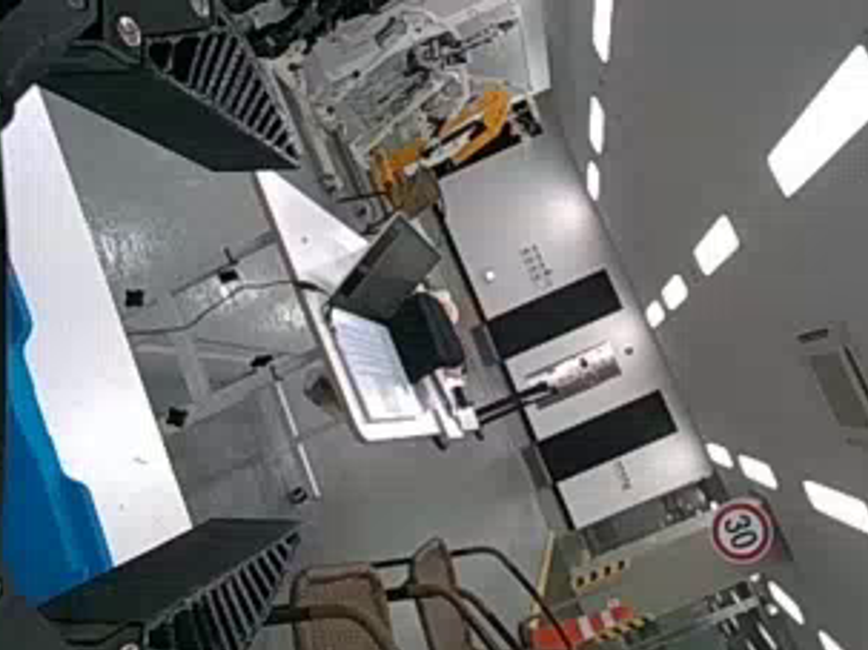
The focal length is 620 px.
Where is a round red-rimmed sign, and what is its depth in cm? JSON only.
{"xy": [743, 531], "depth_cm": 467.8}
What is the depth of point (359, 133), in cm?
543.7
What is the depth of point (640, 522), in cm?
1039.6
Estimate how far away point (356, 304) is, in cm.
129.0
